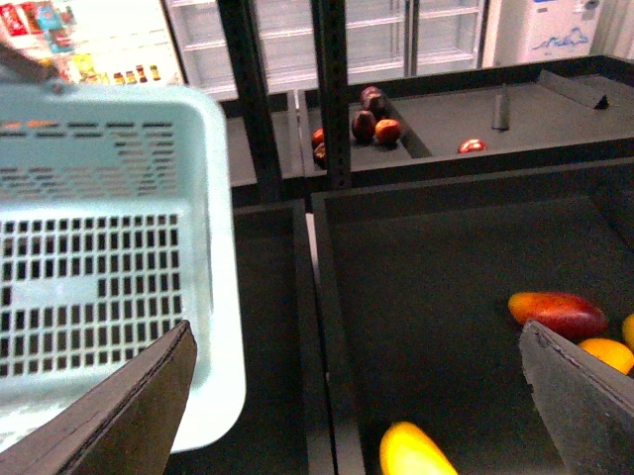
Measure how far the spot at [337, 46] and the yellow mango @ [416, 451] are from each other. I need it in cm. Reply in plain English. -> The yellow mango @ [416, 451] lies at a distance from the spot at [337, 46] of about 62.6 centimetres.
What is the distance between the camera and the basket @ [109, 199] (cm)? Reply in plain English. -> Relative to the camera, the basket @ [109, 199] sits at a depth of 44.8 centimetres.
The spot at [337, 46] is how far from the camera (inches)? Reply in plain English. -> In this image, the depth of the spot at [337, 46] is roughly 26.8 inches.
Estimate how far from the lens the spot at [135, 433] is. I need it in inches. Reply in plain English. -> Along the camera's viewing axis, the spot at [135, 433] is 2.8 inches out.
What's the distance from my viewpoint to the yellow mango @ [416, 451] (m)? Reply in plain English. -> The estimated depth of the yellow mango @ [416, 451] from the camera is 0.405 metres.
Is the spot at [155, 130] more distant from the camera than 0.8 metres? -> no
